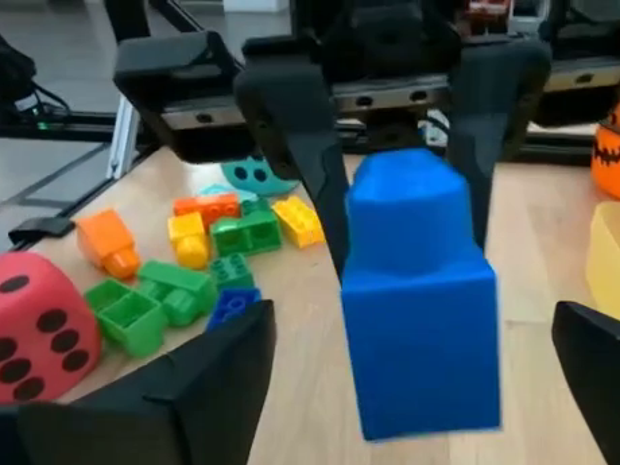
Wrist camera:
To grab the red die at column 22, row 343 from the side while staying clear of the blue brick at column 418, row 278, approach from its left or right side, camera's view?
left

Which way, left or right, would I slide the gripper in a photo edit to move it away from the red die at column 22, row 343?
right

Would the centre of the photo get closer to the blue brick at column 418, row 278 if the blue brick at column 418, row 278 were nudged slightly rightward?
no

